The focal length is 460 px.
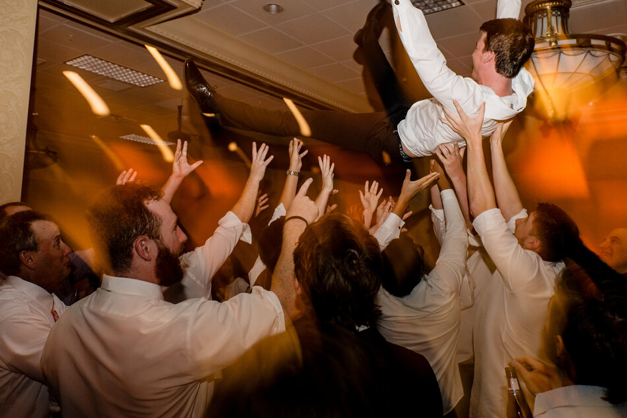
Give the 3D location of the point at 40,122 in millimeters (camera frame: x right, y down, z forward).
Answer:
(-4332, -1378, 7340)

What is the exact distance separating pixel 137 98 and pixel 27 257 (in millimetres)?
4938

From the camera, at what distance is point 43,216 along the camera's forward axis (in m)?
2.02

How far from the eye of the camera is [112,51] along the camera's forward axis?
4574 millimetres

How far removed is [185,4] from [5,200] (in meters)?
1.80

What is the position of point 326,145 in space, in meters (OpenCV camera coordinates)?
(0.24, -1.16, 8.34)

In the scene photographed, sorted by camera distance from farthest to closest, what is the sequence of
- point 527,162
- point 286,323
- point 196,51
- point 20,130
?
point 527,162 > point 196,51 > point 20,130 > point 286,323

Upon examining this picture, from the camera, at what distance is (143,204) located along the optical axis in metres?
1.48

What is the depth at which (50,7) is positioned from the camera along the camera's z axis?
338 cm

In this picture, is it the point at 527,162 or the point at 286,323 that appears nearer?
the point at 286,323

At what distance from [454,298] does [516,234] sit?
49cm

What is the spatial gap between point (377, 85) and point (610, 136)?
515 centimetres

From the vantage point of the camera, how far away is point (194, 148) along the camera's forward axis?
893cm

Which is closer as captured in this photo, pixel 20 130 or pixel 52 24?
pixel 20 130

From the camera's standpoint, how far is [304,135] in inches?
116

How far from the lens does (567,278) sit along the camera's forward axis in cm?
155

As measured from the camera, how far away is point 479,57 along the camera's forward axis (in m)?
2.20

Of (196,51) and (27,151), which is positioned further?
(196,51)

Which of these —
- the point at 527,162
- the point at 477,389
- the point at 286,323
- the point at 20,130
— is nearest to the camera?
the point at 286,323

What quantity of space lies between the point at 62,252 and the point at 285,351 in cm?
133

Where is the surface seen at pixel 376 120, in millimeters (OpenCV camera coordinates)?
(390, -554, 2871)

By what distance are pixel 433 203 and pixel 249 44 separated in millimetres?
2810

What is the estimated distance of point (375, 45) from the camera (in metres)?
3.13
